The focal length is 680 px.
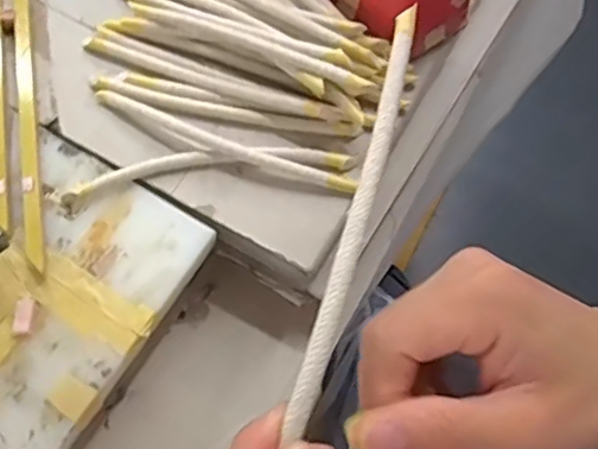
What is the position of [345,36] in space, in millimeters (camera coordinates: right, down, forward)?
(31, -125, 451)

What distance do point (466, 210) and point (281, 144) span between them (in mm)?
923

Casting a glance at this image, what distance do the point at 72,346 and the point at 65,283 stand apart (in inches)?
1.51

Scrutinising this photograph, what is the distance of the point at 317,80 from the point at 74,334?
0.214m

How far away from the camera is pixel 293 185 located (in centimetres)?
44.0

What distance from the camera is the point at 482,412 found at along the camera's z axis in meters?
0.255

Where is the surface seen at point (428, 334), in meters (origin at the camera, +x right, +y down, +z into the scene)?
(0.048, 0.041, 0.259)

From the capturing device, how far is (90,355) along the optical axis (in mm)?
390

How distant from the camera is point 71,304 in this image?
0.400 meters

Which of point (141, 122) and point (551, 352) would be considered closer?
point (551, 352)

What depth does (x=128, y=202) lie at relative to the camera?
42.8 centimetres

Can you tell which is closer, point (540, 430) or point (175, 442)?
point (540, 430)

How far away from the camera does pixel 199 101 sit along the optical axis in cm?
45.1

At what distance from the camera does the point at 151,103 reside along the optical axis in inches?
17.69

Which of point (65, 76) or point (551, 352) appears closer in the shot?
point (551, 352)

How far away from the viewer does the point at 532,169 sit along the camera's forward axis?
51.85 inches

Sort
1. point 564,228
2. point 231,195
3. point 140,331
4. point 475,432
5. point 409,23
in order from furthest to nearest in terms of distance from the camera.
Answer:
point 564,228 > point 231,195 > point 140,331 > point 409,23 > point 475,432

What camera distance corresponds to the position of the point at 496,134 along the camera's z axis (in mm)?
1259

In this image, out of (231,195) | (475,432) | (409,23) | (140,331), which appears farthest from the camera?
(231,195)

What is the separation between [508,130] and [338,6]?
862 mm

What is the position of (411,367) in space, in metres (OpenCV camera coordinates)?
(0.042, 0.054, 0.263)

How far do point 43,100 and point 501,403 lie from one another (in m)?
0.348

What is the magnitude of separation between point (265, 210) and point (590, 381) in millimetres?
225
